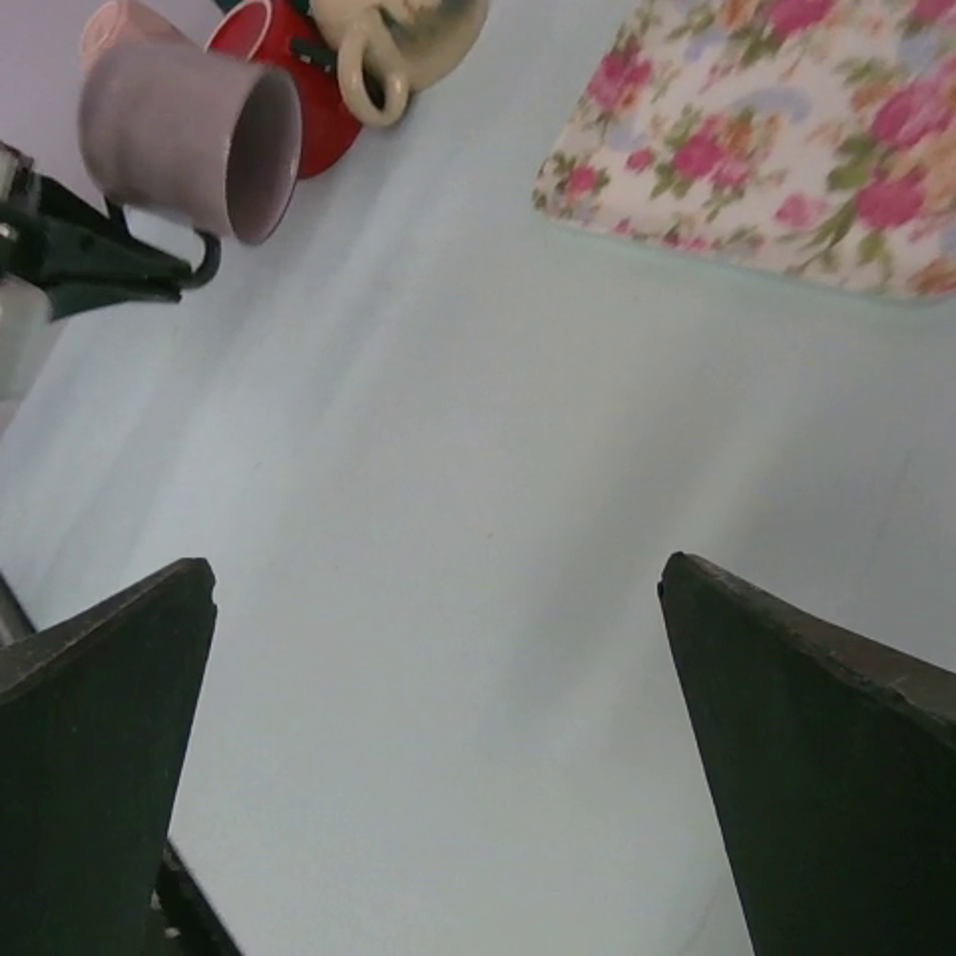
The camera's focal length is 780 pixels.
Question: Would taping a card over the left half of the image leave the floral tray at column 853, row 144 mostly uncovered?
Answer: Yes

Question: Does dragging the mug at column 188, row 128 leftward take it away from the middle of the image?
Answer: Yes

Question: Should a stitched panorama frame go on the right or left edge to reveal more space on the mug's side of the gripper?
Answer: Left

